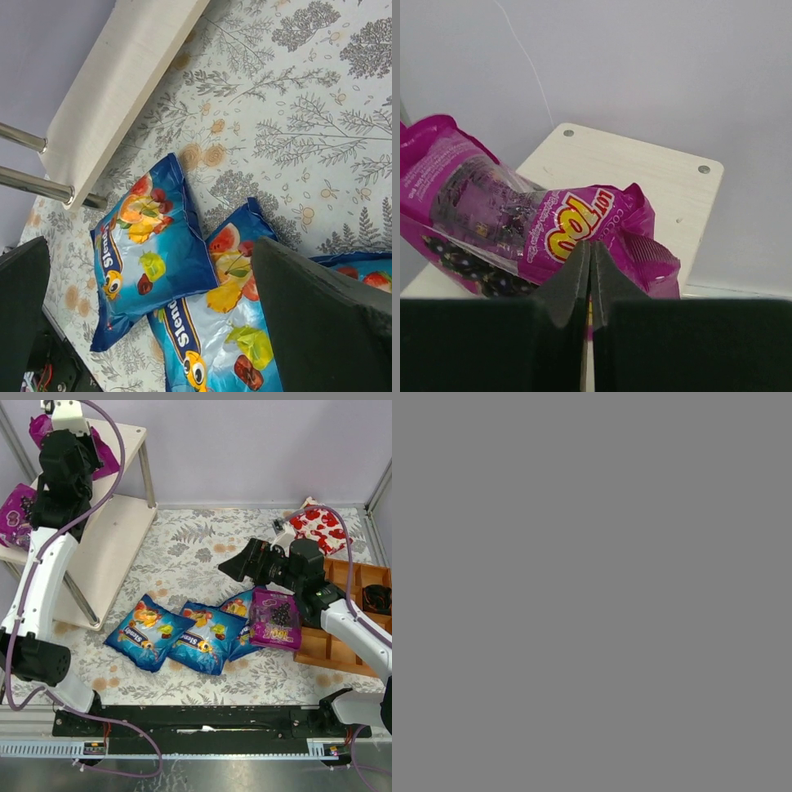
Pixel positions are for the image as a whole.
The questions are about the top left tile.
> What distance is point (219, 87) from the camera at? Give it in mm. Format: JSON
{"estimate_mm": 469}
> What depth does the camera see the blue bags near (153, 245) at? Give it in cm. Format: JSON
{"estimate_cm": 41.2}
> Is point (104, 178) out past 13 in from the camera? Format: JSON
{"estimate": true}
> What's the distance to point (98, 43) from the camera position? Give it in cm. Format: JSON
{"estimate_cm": 57.7}
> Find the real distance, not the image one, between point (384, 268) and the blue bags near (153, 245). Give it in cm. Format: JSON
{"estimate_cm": 23.4}
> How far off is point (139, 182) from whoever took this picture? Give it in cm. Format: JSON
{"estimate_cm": 45.5}
